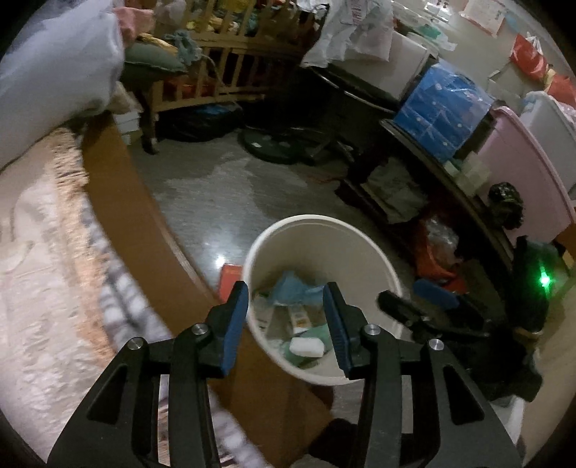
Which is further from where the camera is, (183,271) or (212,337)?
(183,271)

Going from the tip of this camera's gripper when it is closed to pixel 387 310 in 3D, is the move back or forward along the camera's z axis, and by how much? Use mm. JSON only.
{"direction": "forward", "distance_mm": 35}

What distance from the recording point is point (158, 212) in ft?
0.628

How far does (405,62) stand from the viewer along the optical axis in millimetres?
664

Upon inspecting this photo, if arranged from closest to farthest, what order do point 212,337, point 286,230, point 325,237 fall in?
point 212,337 < point 286,230 < point 325,237

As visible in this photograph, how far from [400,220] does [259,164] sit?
69.1 cm

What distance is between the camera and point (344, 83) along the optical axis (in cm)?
77.3

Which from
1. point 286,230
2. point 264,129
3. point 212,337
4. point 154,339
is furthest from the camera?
point 264,129

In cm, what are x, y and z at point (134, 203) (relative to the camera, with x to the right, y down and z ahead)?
(-15.2, -3.1, 18.5)

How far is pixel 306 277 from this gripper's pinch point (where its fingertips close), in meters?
0.378

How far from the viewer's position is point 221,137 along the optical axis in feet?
3.446

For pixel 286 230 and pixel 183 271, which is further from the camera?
pixel 286 230

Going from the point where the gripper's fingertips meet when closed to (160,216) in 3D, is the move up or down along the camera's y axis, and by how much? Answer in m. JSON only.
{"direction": "up", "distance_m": 0.052}

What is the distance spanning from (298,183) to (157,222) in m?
0.885

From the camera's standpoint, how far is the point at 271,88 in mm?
1008

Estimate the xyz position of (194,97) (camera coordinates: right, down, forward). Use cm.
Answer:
(-39.9, -60.4, 77.9)

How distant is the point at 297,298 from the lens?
1.545 ft

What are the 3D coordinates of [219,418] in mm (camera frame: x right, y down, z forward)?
(-42, 118, 101)

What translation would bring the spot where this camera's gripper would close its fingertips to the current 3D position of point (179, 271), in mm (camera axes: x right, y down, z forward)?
(-86, -4, 35)

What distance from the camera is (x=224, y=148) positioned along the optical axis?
1006 mm

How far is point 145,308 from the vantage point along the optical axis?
12.3 cm

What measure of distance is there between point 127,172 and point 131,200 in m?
0.047

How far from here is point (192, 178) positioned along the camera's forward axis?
82.9 cm

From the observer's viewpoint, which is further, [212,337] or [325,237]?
[325,237]

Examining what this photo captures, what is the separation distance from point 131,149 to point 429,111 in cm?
126.9

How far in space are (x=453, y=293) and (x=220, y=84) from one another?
107.5 cm

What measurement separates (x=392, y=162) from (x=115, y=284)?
98.9 cm
